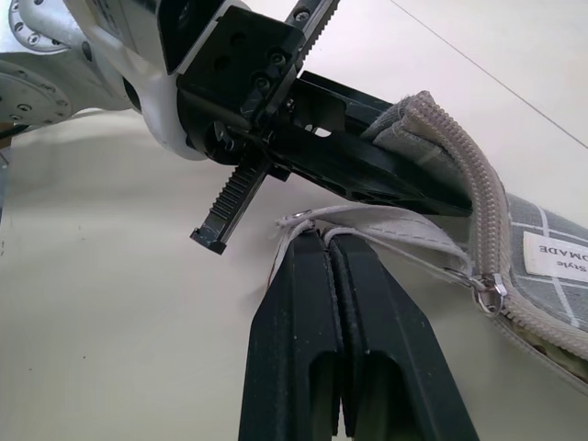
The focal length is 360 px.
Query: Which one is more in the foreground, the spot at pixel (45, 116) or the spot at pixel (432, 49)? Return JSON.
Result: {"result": "spot at pixel (45, 116)"}
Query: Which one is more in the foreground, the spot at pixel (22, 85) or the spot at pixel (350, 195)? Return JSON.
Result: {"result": "spot at pixel (350, 195)"}
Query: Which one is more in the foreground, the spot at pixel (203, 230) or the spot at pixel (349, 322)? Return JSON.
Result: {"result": "spot at pixel (349, 322)"}
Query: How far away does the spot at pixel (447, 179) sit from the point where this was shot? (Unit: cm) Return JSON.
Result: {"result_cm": 11.2}
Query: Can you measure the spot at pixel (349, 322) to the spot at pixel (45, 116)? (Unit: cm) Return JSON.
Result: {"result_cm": 21.2}
